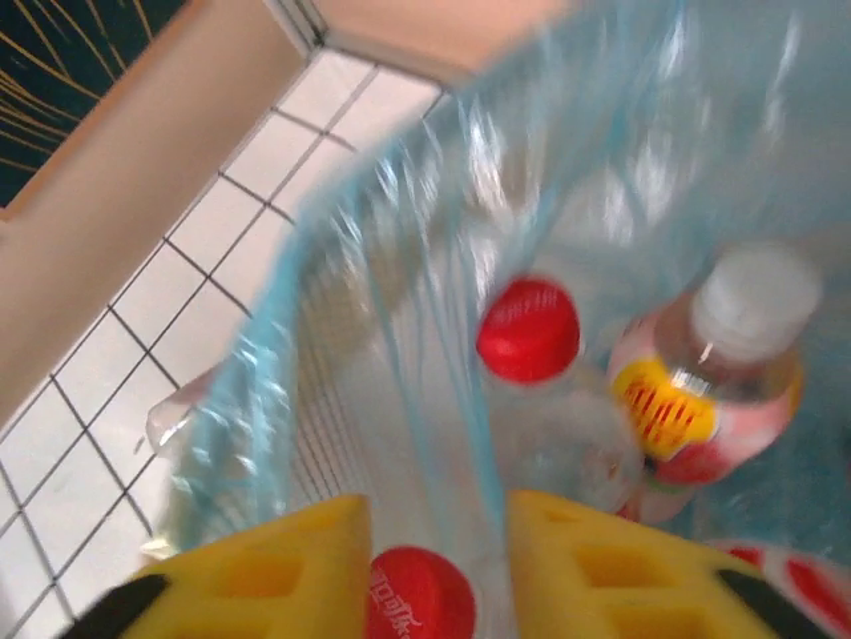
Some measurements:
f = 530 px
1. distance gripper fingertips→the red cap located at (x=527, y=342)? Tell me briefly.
Close to 2.6 in.
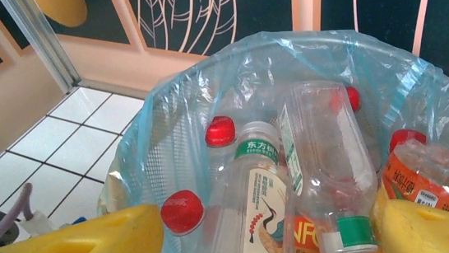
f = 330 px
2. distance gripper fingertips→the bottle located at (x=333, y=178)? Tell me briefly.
Close to 5.9 in.
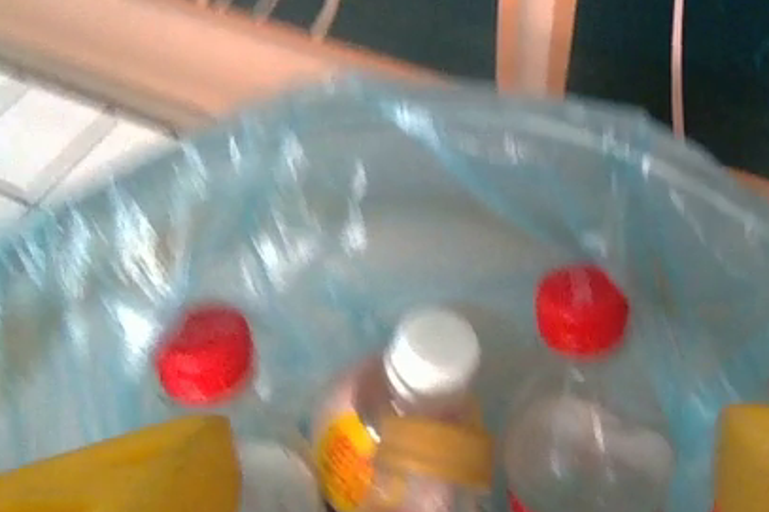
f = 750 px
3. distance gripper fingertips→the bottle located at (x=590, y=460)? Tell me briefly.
Close to 6.9 in.
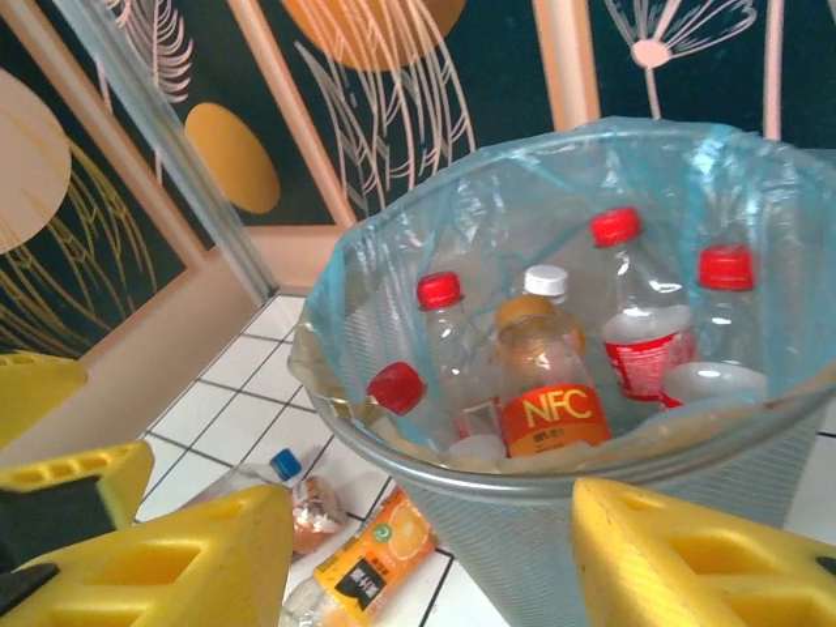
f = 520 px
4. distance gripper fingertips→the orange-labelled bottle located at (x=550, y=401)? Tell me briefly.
Close to 8.1 in.
